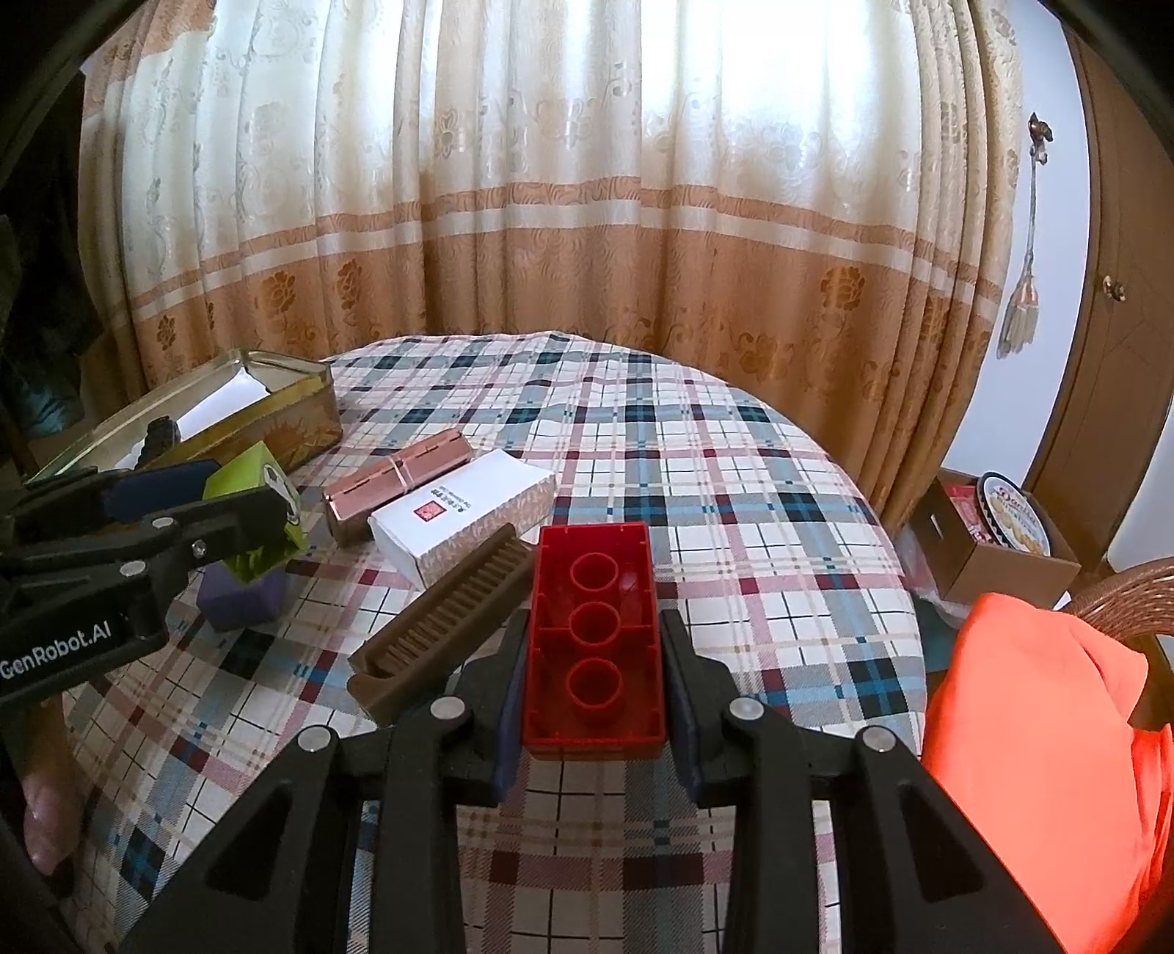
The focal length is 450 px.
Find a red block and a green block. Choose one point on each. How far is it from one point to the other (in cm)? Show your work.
Red block: at (593, 657), depth ≈ 9.8 cm
Green block: at (254, 468), depth ≈ 12.7 cm
Difference in the image plane ≈ 13.0 cm
Depth difference = 12.7 - 9.8 = 2.9 cm
Total distance = √(difference in the image plane² + depth difference²) = √(13.0² + 2.9²) = 13.3 cm
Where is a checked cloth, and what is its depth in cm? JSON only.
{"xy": [780, 571], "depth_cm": 18.0}
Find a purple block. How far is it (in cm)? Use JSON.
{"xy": [230, 604], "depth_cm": 14.1}
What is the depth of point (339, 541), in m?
0.190
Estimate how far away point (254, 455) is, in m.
0.133
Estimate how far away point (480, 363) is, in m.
0.388
